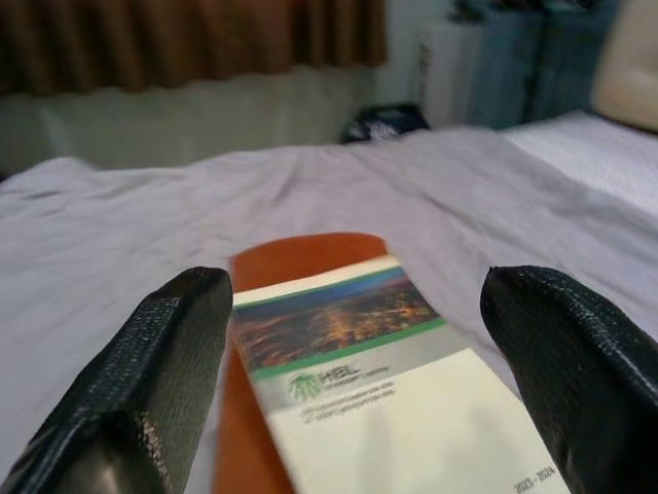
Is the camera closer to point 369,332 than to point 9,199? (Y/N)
Y
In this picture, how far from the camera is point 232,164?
39.6 inches
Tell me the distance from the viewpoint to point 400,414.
13.0 inches
